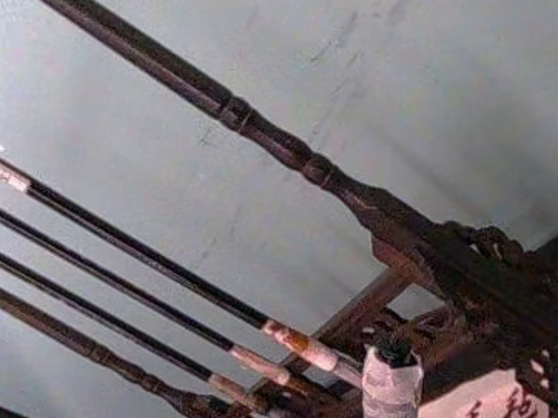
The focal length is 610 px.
Taking depth into account, what's the distance between the point at (278, 381) and the point at (336, 33)?
A) 343 millimeters
B) 589 millimeters
C) 116 millimeters
D) 200 millimeters
D

Range to the point at (278, 381)?
A) 162 millimeters
B) 353 millimeters
B

Who's closer to the camera, the point at (541, 5) or the point at (336, 33)?
A) the point at (336, 33)
B) the point at (541, 5)
B

Work out how far the point at (347, 107) is from the camera's viewpoint.
A) 542 millimeters
B) 366 millimeters
B

Checking: how far is the point at (43, 300) from my camera right now?
A) 1313 millimeters
B) 676 millimeters
B

the depth at the point at (472, 97)?
A) 333 millimeters
B) 470 millimeters
A

What's the range from the camera to the point at (398, 47)?
A) 329 millimeters
B) 41 millimeters
C) 82 millimeters
D) 164 millimeters
A

How much is the distance from the point at (398, 47) to the point at (347, 107)?
A) 28 millimeters
B) 92 millimeters
C) 51 millimeters
C

